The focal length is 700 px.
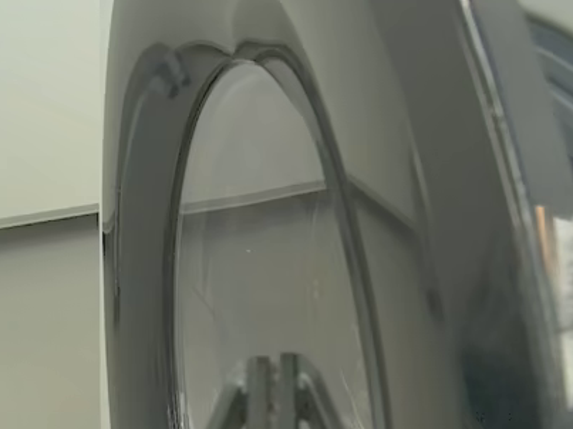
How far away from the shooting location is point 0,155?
128.9 cm

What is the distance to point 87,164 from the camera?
4.589 ft

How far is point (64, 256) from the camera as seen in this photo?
1386mm

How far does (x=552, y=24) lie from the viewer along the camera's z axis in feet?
0.916

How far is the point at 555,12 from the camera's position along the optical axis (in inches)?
10.93

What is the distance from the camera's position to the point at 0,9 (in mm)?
1178
